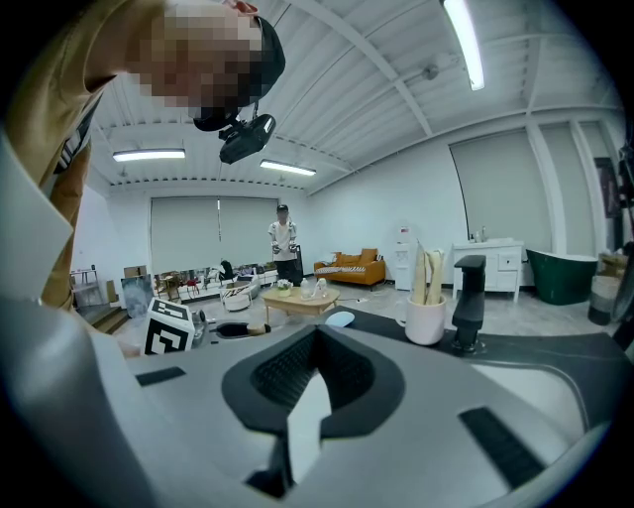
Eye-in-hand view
Tell me how far into the scene the point at (286,312) sits, measured from the camera. Give it in metres. A rough figure will do.
Answer:
2.2 m or so.
Estimate the distance between the camera and the point at (370,175). Give it in metres. A rough figure will do.
Answer:
The depth is 2.9 m.
Are the camera and the point at (446,202) less than 1 m apart? (yes/no)
Answer:
No
What's the depth to the point at (335,157) in metres? A rough figure will do.
Answer:
About 2.8 m.
Verify: the point at (234,295) has smaller depth from the camera than the point at (266,265). (yes/no)
Answer:
Yes
camera to the point at (333,249) distance pls
Give it in metres. A rough figure will do.
Answer:
It's roughly 4.1 m from the lens.
